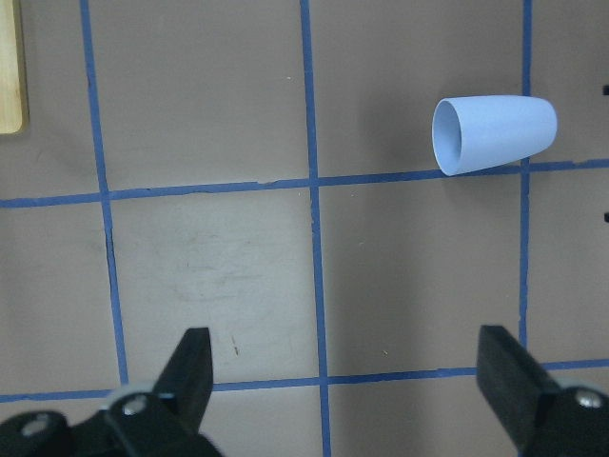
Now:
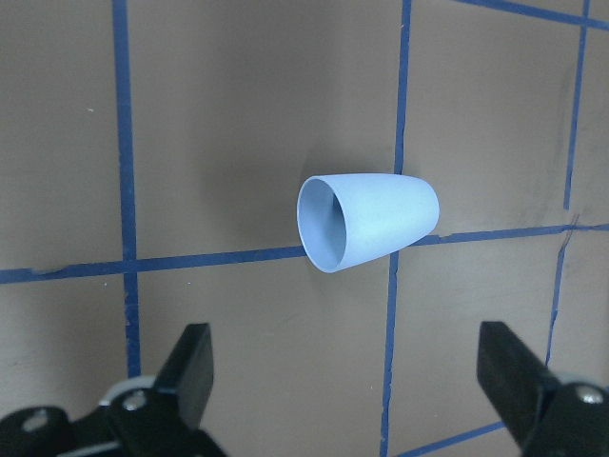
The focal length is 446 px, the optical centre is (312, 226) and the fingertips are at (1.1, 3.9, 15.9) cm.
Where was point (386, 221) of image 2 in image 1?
[501, 132]
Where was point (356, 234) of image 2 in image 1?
[473, 142]
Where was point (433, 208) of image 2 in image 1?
[551, 123]
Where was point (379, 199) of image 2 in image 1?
[494, 114]
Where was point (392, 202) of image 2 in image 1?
[507, 116]
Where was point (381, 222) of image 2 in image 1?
[497, 133]
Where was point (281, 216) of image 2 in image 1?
[421, 141]
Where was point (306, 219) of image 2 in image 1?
[440, 140]
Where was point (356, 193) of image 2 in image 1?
[475, 110]
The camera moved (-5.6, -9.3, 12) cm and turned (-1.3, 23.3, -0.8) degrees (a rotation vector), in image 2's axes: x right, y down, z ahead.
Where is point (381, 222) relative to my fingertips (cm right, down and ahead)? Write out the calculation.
Match in image 1: (497, 133)
Lens distortion: small
Corrected for the turn = (497, 133) rotated by (1.3, -23.3, 0.8) degrees = (308, 131)
Parallax in y = 131 - 222 = -91 px
Pixels from centre = 131 - 226 = -95 px
Depth = (focal length × move down - pixels from centre × move ahead) / parallax = (446 × (-9.3) - (-95) × 12) / (-91) = (-4147.8 - (-1140)) / (-91) = -3007.8 / (-91) = 33.1 cm
Right of the camera = (x - centre x) × depth / focal length = (381 - 312) × 33.1 / 446 = 5.1 cm
Down from the camera = (y - centre y) × depth / focal length = (222 - 226) × 33.1 / 446 = -0.3 cm
From the fingertips = (right, down, depth) - fingertips = (5.1, -0.3, 33.1) - (1.1, 3.9, 15.9) = (4.0, -4.2, 17.2) cm
Between the fingers? no
